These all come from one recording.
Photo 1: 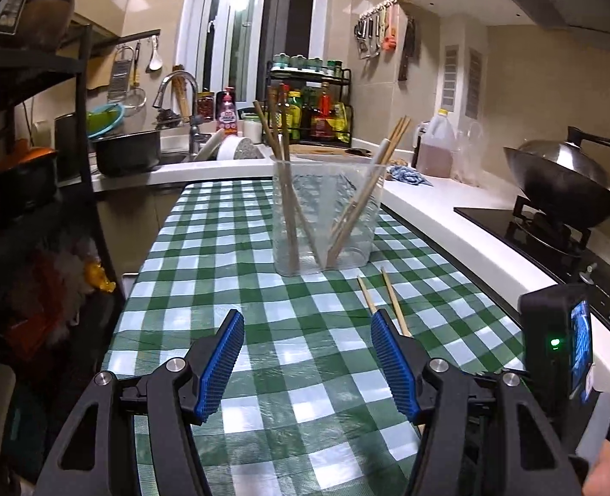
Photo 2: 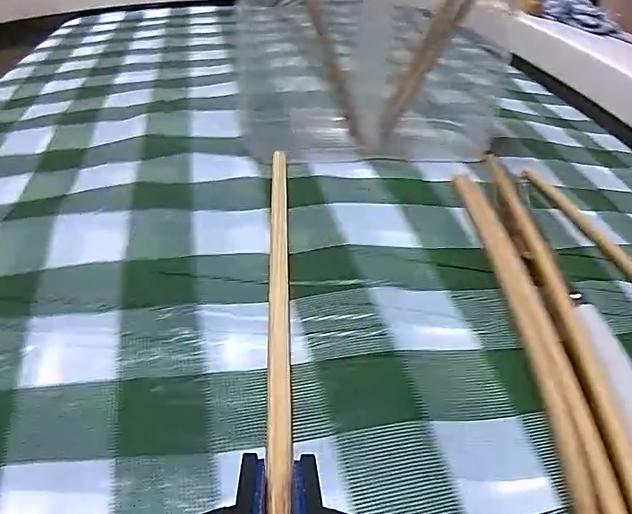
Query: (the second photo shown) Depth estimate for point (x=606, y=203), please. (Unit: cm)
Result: 28.3 centimeters
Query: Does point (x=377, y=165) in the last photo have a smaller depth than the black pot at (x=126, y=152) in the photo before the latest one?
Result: yes
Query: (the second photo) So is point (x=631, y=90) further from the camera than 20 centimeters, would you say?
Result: yes
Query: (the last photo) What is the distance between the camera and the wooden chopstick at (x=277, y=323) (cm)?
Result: 17.2 centimeters
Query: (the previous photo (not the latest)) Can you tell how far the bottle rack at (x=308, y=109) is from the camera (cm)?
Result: 112.0 centimeters
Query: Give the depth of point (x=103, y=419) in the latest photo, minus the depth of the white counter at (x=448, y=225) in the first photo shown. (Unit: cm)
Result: -28.0 centimeters
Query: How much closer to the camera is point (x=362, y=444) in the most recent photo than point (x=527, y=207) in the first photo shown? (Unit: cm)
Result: 33.4 centimeters
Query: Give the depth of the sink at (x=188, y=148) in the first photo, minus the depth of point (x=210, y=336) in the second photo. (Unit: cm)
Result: 92.1 centimeters
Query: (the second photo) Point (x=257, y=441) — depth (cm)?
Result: 13.7 centimeters
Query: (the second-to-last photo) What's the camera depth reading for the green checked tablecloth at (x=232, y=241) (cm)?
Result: 42.3 centimeters
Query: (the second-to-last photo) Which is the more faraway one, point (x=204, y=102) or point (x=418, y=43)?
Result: point (x=204, y=102)
